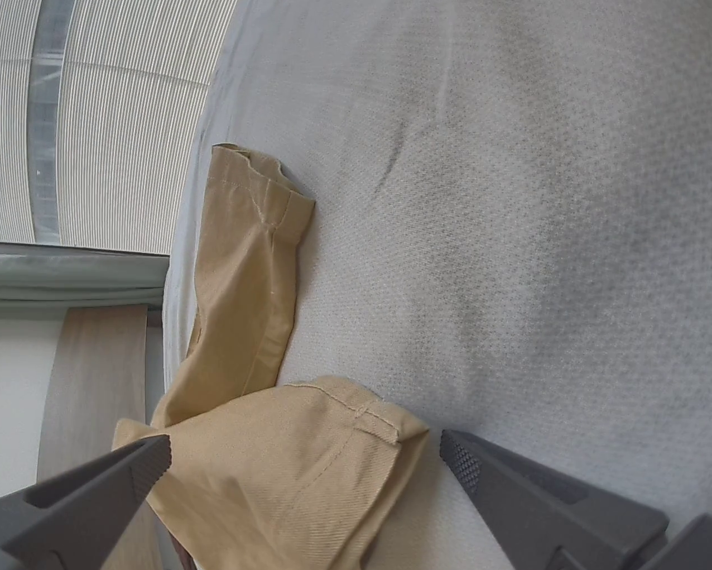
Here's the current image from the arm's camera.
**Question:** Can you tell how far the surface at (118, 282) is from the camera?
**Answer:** 96.4 cm

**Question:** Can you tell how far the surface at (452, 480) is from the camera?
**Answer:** 7.1 cm

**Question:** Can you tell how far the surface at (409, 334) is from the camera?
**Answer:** 8.7 cm

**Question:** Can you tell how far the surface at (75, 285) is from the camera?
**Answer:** 85.3 cm

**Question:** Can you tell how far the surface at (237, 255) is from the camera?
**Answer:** 15.4 cm

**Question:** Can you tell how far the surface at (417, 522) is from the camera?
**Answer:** 7.6 cm

